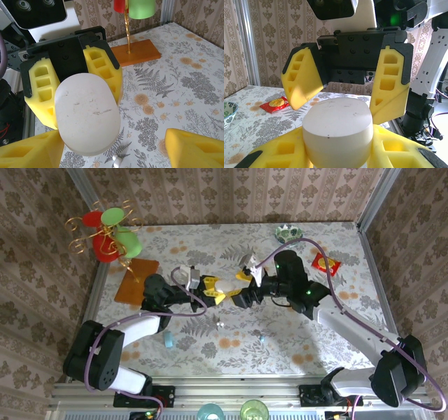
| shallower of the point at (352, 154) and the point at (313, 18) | point at (352, 154) |
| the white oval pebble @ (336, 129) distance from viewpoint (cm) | 6.3 |
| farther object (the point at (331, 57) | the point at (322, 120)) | point at (331, 57) |
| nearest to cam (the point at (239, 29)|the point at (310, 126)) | point at (310, 126) |
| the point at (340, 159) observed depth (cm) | 6.0 |
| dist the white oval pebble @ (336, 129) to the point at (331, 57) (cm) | 12.2 |
